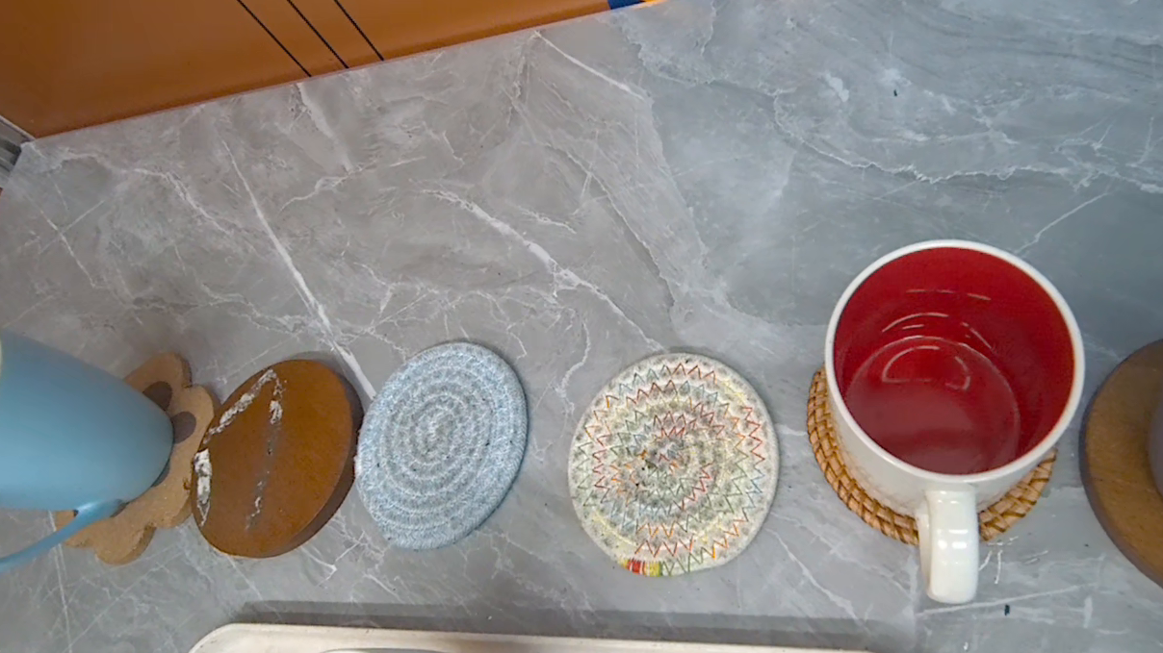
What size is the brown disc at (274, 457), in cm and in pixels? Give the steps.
Actual size ≈ 10.9 cm
Edges: (261, 556), (289, 359)
Apparent size = sqrt((289 - 261)^2 + (556 - 359)^2) = 199 px
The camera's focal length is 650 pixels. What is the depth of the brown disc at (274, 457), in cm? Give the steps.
Depth = focal length * actual size / apparent size = 650 * 10.9 / 199 = 35.6 cm
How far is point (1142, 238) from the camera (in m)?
0.311
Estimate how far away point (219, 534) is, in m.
0.367
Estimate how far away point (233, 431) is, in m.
0.392
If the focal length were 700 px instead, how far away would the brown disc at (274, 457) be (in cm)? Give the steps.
Depth = focal length * actual size / apparent size = 700 * 10.9 / 199 = 38.3 cm
